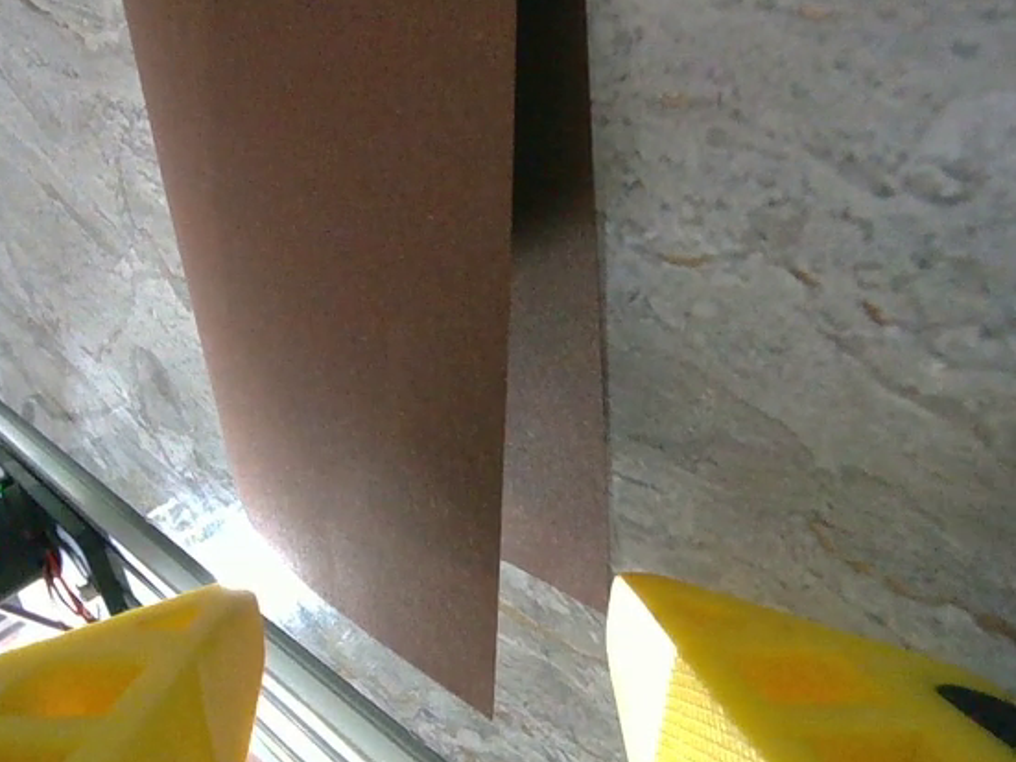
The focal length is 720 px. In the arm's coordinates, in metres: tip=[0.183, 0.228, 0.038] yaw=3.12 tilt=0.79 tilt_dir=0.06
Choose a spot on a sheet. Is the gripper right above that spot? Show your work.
Sheet: pixel (353, 229)
Spot straight below the gripper: (557, 512)
Error right in the picture ~ -0.037 m
Error up in the picture ~ 0.038 m
Picture right, in the arm's axes = (cos(yaw), sin(yaw)) = (cos(3.12), sin(3.12)) = (-1.000, 0.022)
Picture up, in the arm's axes = (-sin(yaw), cos(yaw)) = (-0.022, -1.000)
Move = error right * picture right + error up * picture up = -0.037 * (-1.000, 0.022) + 0.038 * (-0.022, -1.000) = (0.036, -0.039) m
Target = tip + move = (0.183, 0.228) + (0.036, -0.039) = (0.219, 0.189) m
Length of the move = sqrt(0.036**2 + (-0.039)**2) = 0.053 m
Lined up (within 0.02 m)? 0.053 >= 0.02, so no
